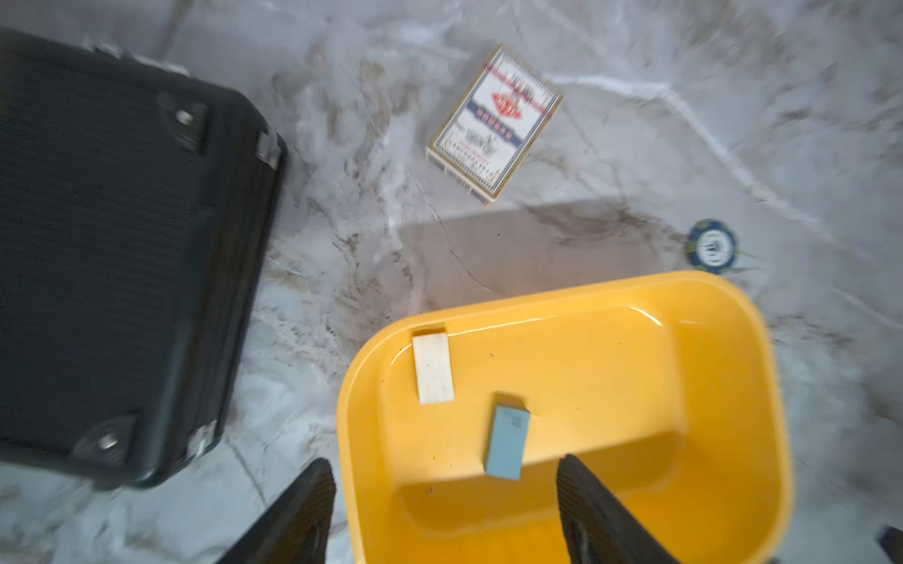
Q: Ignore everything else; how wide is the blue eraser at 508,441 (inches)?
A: 1.0 inches or so.
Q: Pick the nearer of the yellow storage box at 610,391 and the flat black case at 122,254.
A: The flat black case.
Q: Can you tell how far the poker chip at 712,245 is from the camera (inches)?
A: Depth: 9.5 inches.
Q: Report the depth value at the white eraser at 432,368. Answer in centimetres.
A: Around 21.6 centimetres.
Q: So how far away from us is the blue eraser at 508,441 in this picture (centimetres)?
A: I'd say 21.7 centimetres.
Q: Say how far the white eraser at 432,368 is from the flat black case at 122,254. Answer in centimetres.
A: My estimate is 17.7 centimetres.
